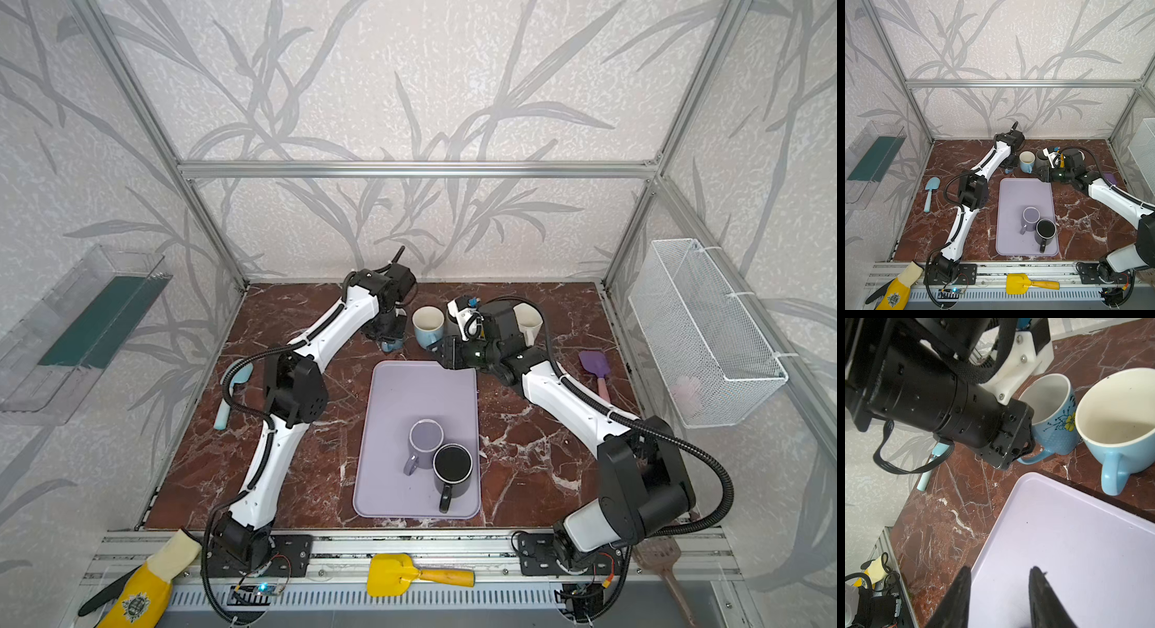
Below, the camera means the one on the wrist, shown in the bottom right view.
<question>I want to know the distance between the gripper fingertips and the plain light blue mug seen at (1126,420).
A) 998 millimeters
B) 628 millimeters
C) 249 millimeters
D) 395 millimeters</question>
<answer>C)</answer>
